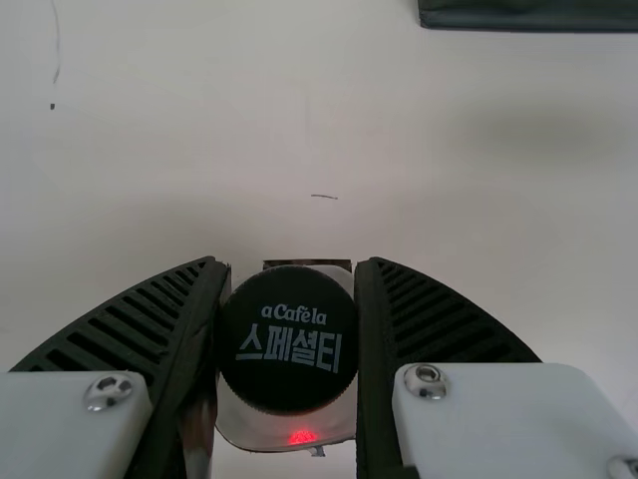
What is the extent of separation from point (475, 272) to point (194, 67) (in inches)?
12.44

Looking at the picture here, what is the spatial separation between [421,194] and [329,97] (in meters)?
0.127

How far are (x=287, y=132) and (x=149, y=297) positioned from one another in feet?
0.897

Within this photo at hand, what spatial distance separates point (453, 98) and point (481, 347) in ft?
1.145

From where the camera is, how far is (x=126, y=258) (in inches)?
11.85

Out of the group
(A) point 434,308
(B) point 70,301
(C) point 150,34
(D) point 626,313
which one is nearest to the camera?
(A) point 434,308

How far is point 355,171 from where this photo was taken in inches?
13.51

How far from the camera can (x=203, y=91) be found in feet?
1.182

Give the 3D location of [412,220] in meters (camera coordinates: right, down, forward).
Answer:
(0.079, -0.011, 0.330)

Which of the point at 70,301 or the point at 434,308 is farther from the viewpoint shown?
the point at 70,301

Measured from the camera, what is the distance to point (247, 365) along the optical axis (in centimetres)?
9.8

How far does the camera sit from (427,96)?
37.8 cm

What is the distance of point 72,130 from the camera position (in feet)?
1.104

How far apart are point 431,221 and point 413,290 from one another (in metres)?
0.239

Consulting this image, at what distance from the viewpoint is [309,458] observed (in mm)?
263

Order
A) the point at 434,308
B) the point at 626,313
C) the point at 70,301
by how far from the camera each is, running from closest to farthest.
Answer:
1. the point at 434,308
2. the point at 70,301
3. the point at 626,313

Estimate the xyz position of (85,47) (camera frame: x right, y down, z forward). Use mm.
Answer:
(-224, -178, 368)

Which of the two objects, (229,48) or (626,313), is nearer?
(626,313)

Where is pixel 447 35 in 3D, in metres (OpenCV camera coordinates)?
(0.135, -0.209, 0.408)

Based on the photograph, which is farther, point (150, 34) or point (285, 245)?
point (150, 34)

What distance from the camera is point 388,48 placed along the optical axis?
1.297 ft

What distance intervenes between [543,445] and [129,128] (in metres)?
0.370

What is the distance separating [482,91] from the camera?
1.264 ft
